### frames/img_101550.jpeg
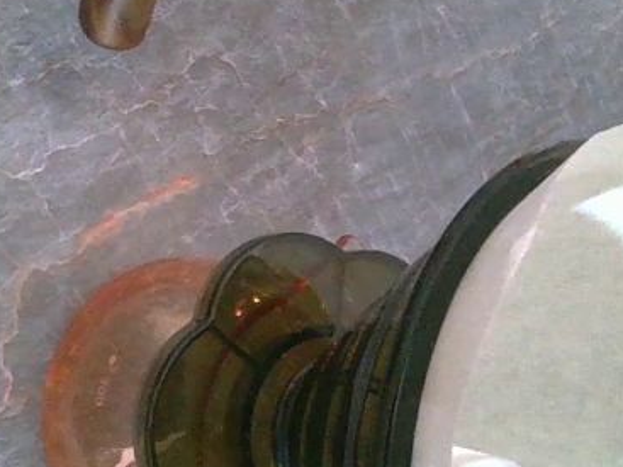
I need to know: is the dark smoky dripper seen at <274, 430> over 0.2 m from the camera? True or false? false
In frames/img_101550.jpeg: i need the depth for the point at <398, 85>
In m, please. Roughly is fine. The camera is 0.33 m from the point at <398, 85>.
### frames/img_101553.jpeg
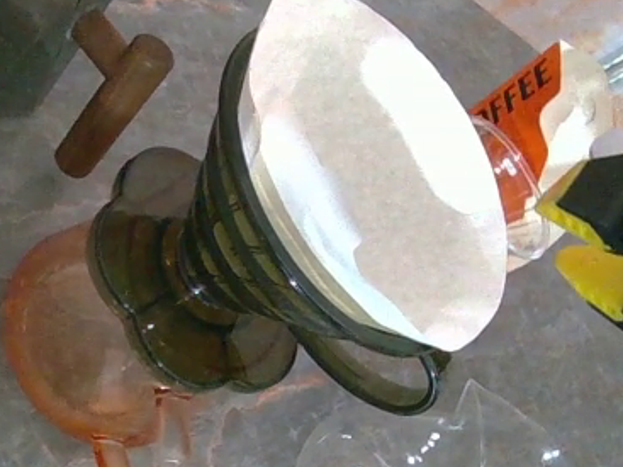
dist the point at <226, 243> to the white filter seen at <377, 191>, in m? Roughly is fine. About 0.04 m.
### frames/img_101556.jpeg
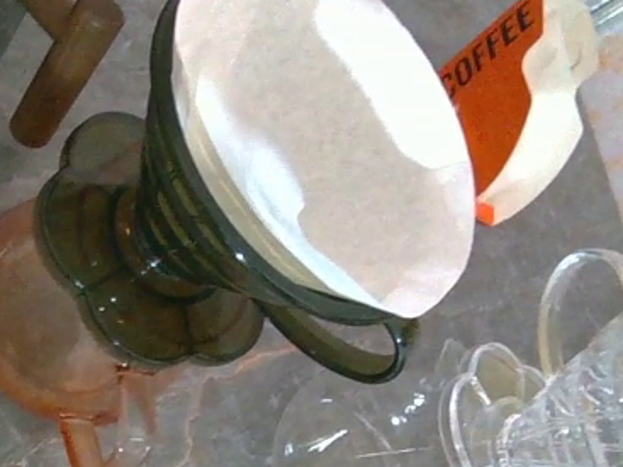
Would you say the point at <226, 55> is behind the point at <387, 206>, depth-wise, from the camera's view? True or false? false
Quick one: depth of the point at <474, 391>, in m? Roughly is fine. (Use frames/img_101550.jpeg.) The camera is 0.08 m from the point at <474, 391>.
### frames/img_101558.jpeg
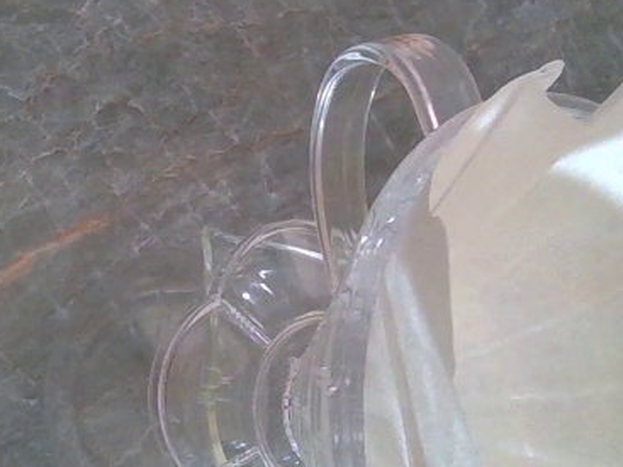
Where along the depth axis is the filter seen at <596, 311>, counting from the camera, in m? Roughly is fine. Depth: 0.14 m.
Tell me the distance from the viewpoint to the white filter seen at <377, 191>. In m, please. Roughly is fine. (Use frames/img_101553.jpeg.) Maybe 0.18 m.
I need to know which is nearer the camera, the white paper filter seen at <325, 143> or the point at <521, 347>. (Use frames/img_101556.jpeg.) The white paper filter seen at <325, 143> is in front.
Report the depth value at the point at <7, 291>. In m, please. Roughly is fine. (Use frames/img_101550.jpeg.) It's about 0.21 m away.
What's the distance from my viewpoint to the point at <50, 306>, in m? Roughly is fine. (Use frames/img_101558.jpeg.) I'd estimate 0.24 m.
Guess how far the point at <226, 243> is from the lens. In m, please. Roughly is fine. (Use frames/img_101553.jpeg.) Roughly 0.18 m.
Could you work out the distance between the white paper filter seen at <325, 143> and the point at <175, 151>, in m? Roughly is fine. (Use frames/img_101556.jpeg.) Straight line: 0.04 m.
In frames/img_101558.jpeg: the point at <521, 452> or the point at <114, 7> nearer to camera The point at <521, 452> is closer.
